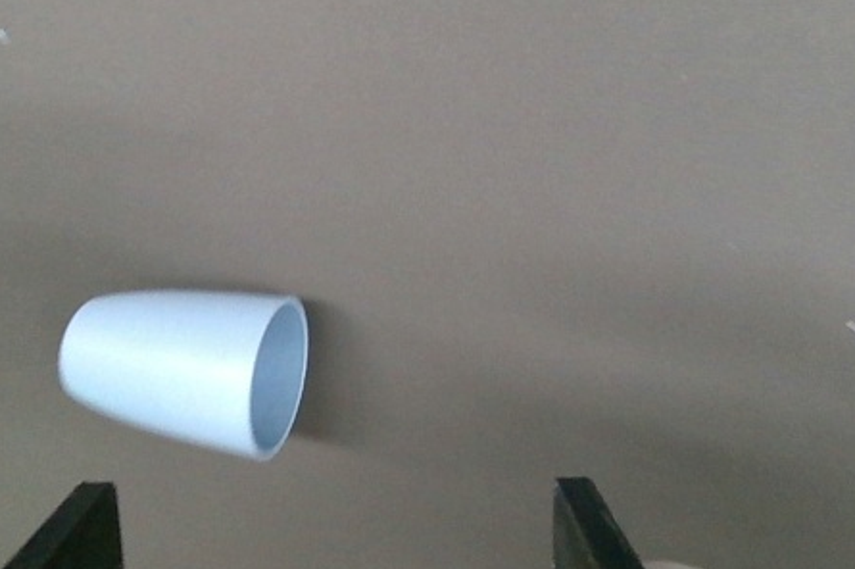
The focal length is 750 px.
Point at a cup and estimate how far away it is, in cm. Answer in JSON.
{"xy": [185, 364], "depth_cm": 34.2}
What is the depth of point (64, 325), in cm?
41.9
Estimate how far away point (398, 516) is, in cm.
42.1
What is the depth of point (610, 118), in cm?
34.6
